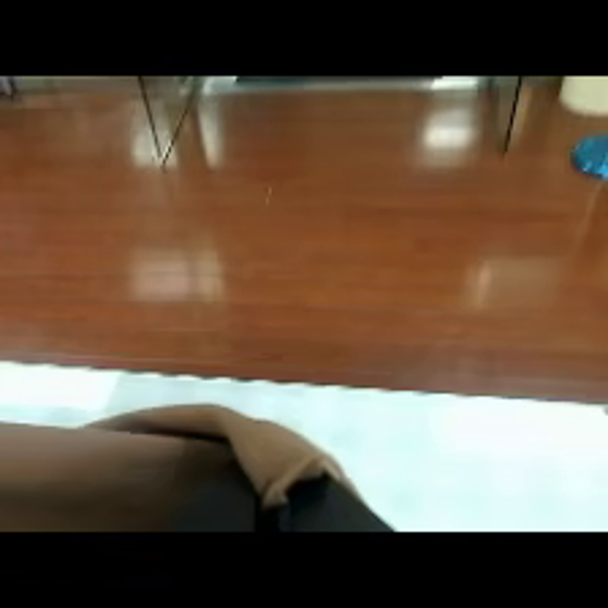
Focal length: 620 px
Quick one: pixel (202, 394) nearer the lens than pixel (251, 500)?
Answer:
nope
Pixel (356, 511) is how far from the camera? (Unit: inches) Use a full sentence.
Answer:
Measured from the camera, pixel (356, 511) is 5.7 in away.
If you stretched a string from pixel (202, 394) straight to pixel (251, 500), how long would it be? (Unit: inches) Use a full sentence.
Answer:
The Euclidean distance from pixel (202, 394) to pixel (251, 500) measures 27.3 in.
